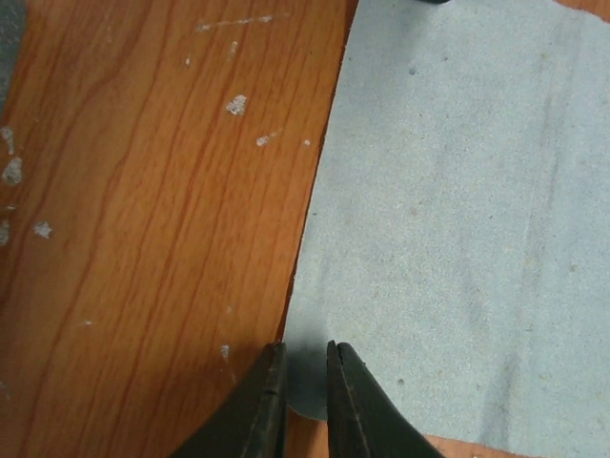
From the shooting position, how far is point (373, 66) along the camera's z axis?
0.365 ft

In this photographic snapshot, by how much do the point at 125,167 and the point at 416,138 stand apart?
0.270 feet

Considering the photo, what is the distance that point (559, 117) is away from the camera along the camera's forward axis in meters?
0.118

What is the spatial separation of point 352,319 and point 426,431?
37 millimetres

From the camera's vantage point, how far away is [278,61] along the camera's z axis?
0.352 feet

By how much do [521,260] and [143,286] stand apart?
10.8 cm

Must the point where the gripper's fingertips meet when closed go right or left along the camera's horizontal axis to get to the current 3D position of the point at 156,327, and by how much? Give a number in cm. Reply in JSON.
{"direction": "left", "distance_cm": 3.8}

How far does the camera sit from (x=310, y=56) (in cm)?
10.9

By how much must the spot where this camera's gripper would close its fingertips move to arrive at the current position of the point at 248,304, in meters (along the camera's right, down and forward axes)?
(-0.015, -0.015, 0.004)

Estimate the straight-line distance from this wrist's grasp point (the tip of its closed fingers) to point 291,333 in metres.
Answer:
0.010

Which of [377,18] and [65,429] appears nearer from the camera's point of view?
[65,429]

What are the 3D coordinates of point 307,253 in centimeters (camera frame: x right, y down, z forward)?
(0.2, 0.6, 10.2)

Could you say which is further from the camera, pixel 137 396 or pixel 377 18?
pixel 377 18

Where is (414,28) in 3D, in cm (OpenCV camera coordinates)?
(3.5, -6.3, 11.5)

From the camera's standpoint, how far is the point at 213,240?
9.9 centimetres

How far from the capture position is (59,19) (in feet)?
0.327

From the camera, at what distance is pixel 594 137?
0.119 meters

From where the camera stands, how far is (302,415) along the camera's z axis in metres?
0.097

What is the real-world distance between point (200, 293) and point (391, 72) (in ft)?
0.277

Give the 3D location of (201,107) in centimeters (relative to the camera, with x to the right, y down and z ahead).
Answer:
(-2.8, -3.4, 10.3)

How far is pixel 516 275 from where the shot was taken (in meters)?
0.110

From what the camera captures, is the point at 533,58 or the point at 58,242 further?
the point at 533,58

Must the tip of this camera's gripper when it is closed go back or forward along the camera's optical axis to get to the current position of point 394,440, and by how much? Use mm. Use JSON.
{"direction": "back", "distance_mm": 42}

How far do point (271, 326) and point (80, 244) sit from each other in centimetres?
5.3
